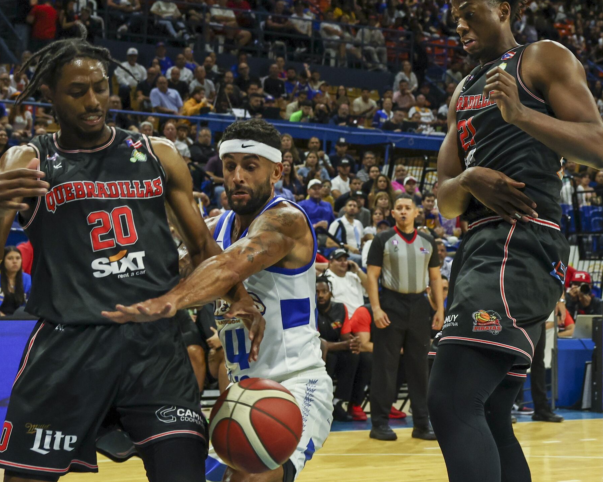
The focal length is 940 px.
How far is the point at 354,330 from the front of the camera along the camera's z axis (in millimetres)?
10222

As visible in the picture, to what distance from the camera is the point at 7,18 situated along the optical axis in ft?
50.5

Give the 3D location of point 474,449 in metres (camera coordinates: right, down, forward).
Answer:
(0.54, 0.65, 2.94)

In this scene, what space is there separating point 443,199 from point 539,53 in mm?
602

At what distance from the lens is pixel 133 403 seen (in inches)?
123

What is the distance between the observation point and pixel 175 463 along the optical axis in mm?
3015

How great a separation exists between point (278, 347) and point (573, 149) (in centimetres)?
134

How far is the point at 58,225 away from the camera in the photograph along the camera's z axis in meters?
3.20

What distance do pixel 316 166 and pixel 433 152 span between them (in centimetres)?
404

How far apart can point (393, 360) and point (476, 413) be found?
20.2 ft

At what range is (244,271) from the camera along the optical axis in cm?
326

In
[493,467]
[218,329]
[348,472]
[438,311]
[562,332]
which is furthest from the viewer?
[562,332]

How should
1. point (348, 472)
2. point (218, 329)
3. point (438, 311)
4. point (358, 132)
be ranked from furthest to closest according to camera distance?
point (358, 132)
point (438, 311)
point (348, 472)
point (218, 329)

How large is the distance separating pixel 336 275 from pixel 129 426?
754cm

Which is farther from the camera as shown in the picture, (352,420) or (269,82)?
(269,82)

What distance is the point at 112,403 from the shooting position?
3.15 meters

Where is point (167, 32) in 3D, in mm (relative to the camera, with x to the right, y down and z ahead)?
(-2468, -3857, 17215)

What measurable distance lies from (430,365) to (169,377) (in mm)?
7619

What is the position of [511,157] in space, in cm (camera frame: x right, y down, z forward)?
(73, -29, 323)

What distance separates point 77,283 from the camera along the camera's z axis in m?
3.17

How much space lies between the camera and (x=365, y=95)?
18313 millimetres

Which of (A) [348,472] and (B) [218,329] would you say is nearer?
(B) [218,329]

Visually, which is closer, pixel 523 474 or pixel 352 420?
pixel 523 474
